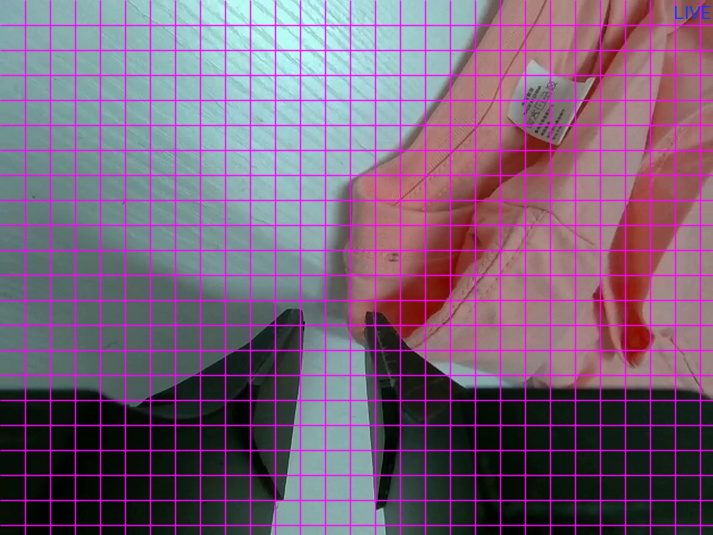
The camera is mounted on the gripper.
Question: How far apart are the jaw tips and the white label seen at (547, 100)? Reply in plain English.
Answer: Straight-line range from the fingertips to the white label seen at (547, 100): 127 millimetres.

